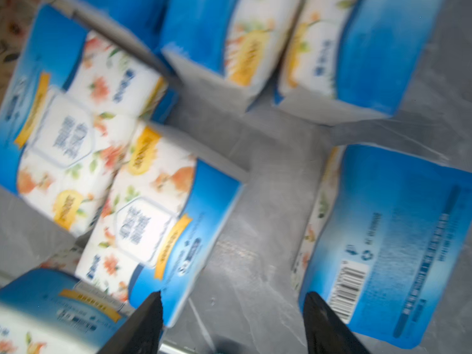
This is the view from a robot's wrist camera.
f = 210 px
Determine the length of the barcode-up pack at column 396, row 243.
approximately 12.7 centimeters
